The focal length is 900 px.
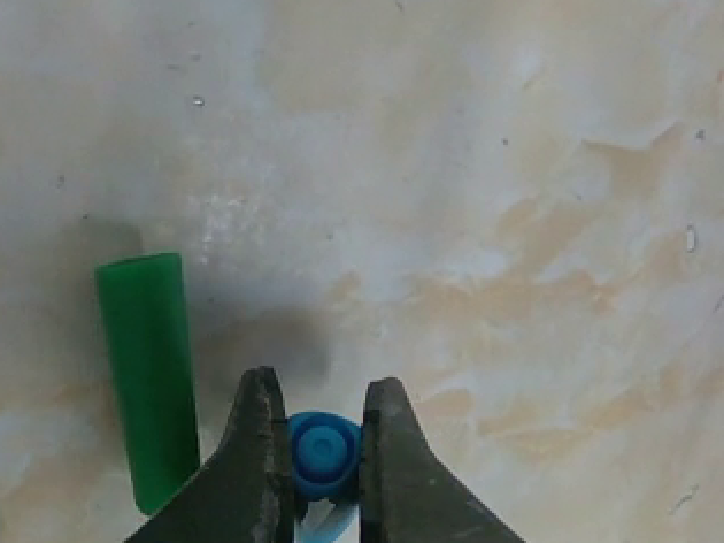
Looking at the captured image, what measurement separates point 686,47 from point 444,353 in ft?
0.26

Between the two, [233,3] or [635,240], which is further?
[635,240]

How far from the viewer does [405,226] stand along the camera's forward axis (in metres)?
0.16

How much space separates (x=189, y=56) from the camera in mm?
132

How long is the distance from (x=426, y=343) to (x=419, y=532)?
8.7 cm

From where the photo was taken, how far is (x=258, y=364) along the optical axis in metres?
0.15

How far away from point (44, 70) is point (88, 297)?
0.03m

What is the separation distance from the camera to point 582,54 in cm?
17.0

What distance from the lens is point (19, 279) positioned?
128 mm

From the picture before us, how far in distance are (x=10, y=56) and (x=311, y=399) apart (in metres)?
0.08

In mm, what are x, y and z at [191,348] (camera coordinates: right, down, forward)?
(-28, 13, 145)

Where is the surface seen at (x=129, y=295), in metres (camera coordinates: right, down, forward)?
(-0.032, 0.003, 0.125)

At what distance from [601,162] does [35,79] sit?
0.11 meters

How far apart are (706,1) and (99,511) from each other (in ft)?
0.50

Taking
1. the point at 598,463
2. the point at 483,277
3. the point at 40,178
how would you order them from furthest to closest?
the point at 598,463 → the point at 483,277 → the point at 40,178

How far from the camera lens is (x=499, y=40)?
0.524 ft

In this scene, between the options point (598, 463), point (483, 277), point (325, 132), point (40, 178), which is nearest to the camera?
point (40, 178)

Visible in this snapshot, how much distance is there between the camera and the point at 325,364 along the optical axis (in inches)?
6.26

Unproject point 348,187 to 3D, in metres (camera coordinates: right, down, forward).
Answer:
(-0.002, -0.014, 0.152)

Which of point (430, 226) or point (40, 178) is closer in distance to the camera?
point (40, 178)

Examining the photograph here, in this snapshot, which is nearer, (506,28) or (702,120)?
(506,28)

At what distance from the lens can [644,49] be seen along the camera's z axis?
0.583 ft

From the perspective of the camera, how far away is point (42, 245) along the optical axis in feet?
0.42
